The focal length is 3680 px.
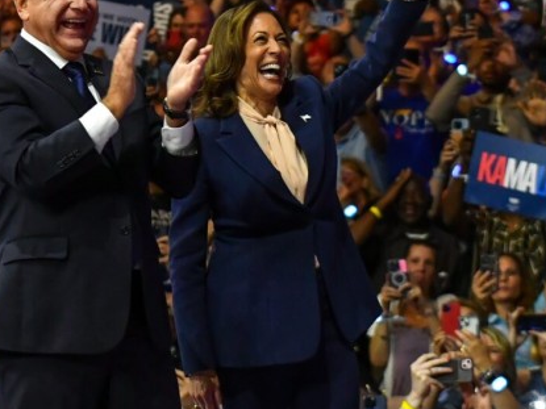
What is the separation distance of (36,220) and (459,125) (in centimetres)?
912

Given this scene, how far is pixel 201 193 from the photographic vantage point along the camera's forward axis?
26.0 ft

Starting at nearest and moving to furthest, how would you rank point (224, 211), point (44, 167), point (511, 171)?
point (44, 167) → point (224, 211) → point (511, 171)

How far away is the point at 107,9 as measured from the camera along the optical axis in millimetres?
15708

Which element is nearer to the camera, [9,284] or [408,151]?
[9,284]

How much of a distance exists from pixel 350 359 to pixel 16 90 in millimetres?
1186

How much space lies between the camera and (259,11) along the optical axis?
8.08 meters

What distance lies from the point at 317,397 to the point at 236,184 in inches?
19.6

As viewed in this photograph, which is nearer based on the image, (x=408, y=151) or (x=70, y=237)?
(x=70, y=237)

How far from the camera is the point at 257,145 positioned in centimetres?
791

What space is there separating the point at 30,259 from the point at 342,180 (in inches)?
348

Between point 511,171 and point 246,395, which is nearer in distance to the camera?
point 246,395

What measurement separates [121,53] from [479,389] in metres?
4.83

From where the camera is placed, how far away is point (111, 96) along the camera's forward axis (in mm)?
6753

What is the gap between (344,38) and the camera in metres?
17.5

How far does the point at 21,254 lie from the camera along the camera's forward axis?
6.93 meters

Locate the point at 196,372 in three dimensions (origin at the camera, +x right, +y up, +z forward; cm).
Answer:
(-16, -36, 778)

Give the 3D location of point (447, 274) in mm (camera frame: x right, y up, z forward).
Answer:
(726, -289, 15270)

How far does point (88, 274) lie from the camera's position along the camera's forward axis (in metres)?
6.91

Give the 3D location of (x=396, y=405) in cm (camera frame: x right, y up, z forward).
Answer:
(45, -74, 1344)

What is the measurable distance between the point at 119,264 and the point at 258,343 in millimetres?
849

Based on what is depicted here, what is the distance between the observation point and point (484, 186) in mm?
14841

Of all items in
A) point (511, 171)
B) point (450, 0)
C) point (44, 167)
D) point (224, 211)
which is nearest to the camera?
point (44, 167)
